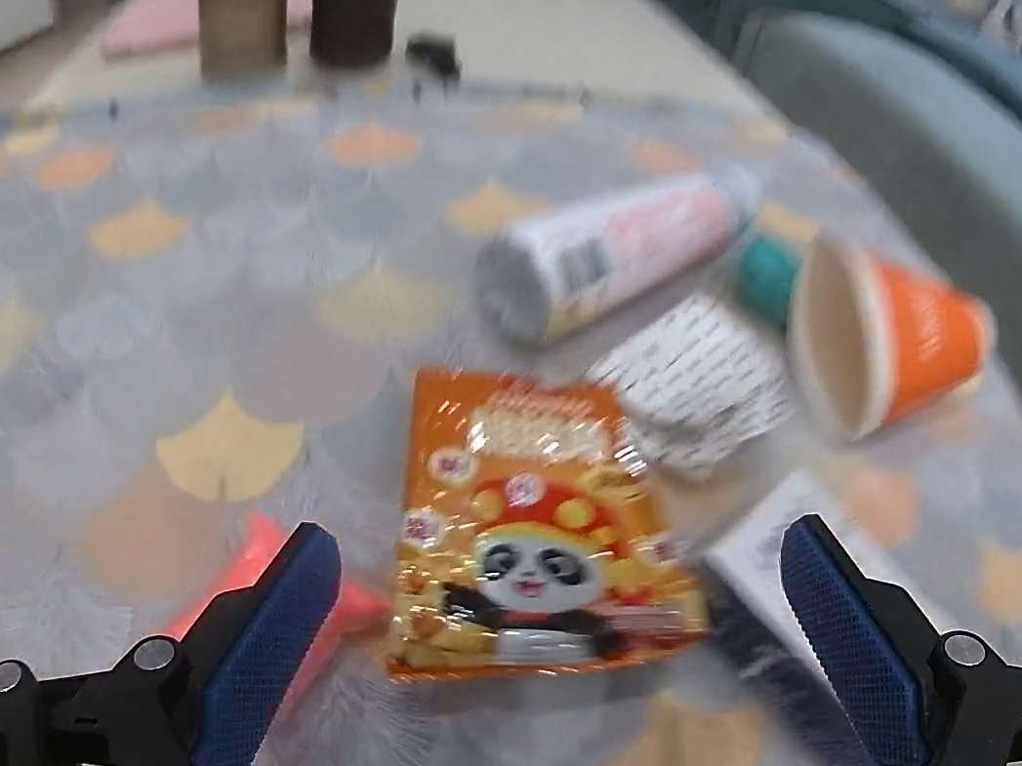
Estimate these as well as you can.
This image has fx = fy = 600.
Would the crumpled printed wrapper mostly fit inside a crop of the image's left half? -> no
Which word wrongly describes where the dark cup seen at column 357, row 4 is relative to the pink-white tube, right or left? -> right
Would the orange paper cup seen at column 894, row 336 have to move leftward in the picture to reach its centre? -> yes
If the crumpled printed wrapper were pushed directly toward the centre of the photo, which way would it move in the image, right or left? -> left
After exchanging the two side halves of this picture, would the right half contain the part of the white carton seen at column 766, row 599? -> no
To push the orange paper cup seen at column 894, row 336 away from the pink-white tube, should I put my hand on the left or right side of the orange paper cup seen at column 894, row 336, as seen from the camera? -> left
